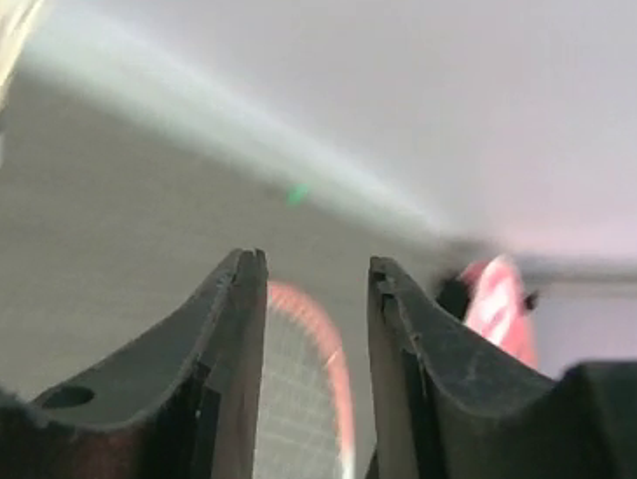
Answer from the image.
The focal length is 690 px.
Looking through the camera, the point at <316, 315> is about 391 mm away.
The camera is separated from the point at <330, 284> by 411 mm.
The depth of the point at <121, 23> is 257 mm.
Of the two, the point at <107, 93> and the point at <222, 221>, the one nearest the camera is the point at <107, 93>.
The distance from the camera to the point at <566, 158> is 382 mm.
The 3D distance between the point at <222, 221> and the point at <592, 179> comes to 235 mm.
